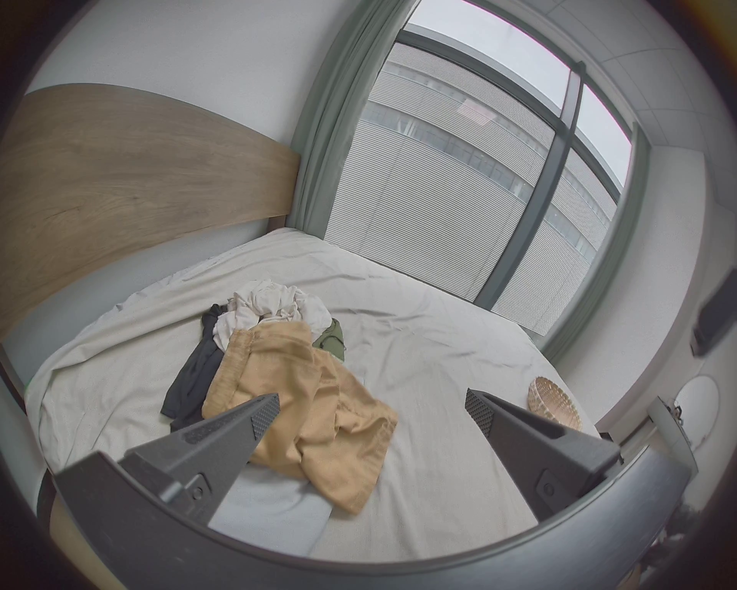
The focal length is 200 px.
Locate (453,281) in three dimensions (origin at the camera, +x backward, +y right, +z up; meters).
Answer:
(-1.511, 0.673, 0.111)

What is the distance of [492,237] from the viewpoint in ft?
4.441

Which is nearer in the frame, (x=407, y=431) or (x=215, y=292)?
(x=407, y=431)

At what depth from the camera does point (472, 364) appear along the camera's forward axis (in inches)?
26.48

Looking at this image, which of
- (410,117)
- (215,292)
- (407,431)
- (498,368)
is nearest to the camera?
(407,431)

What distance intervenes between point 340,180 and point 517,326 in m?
1.786

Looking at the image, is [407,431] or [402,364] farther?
[402,364]

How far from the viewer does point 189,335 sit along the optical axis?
1.108 feet

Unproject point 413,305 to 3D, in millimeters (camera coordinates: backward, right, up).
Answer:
(-934, 214, -47)

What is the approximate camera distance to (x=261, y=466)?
19.6cm

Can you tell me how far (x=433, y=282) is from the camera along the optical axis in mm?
1518

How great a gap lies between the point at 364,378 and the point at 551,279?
1.837 meters

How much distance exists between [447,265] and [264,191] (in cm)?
130.6

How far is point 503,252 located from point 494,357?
100.4 centimetres

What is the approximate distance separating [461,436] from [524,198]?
5.523 ft

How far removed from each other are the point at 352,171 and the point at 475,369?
1349mm

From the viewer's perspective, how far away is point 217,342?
1.073 feet

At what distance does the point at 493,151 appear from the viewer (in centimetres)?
108.3

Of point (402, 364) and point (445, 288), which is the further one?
point (445, 288)

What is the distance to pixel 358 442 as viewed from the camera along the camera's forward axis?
30.1 centimetres

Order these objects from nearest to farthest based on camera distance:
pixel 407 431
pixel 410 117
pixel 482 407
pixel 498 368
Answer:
pixel 482 407 < pixel 407 431 < pixel 498 368 < pixel 410 117

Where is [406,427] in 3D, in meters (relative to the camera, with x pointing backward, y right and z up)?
(-0.377, 0.082, -0.284)

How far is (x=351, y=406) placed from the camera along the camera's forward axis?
0.350 metres
